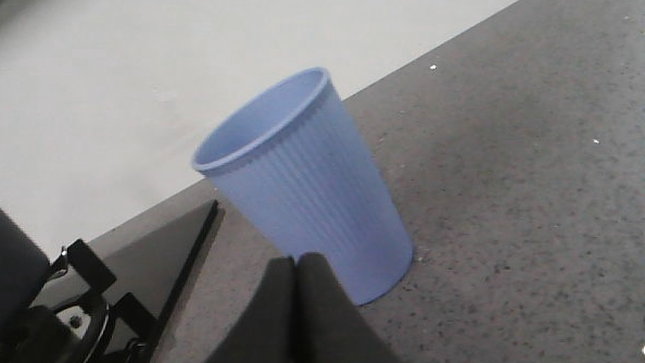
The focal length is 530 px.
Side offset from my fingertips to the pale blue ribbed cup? 0.4 cm to the left
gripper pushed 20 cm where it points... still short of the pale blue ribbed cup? no
